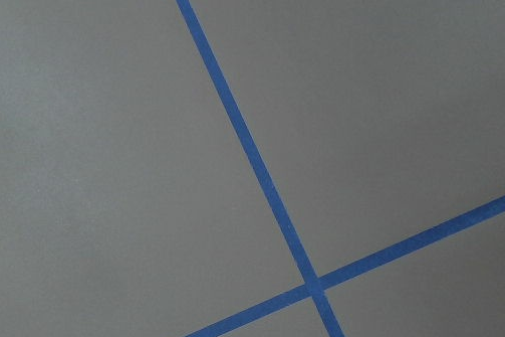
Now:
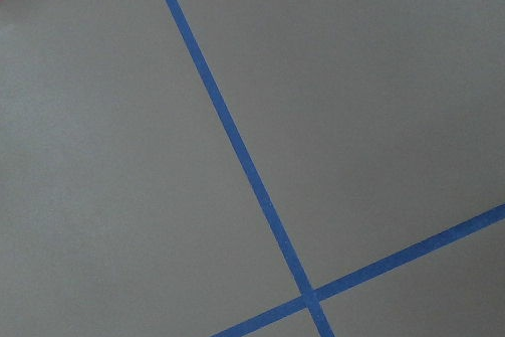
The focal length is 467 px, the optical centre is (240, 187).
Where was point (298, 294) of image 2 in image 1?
[302, 282]
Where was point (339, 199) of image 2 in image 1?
[346, 181]
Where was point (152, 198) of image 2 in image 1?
[145, 179]
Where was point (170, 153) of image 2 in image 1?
[164, 131]
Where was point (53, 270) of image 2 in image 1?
[40, 255]
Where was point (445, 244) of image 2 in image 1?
[459, 230]
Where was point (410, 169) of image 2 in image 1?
[422, 149]
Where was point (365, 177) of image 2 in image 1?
[375, 158]
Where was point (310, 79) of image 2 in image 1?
[316, 52]
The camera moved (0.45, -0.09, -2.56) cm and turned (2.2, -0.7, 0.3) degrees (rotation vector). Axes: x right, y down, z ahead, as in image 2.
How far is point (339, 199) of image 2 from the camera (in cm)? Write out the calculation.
Same point in image 1: (346, 181)
Lens distortion: small
Without the rotation = (346, 181) rotated by (-2.2, 0.7, -0.3) degrees = (352, 198)
Disparity in x = 352 - 339 = 13 px
Pixels from centre = 352 - 240 = 112 px
Depth = (focal length * move right - pixels from centre * move ahead) / disparity = (467 * 0.45 - 112 * (-2.56)) / 13 = (210.15 - (-286.72)) / 13 = 496.87 / 13 = 38.2 cm
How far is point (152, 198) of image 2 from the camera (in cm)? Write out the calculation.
Same point in image 1: (145, 179)
Lens distortion: small
Without the rotation = (145, 179) rotated by (-2.2, 0.7, -0.3) degrees = (151, 197)
Disparity in x = 151 - 152 = -1 px, too small to triangulate
Depth ~ 41.1 cm
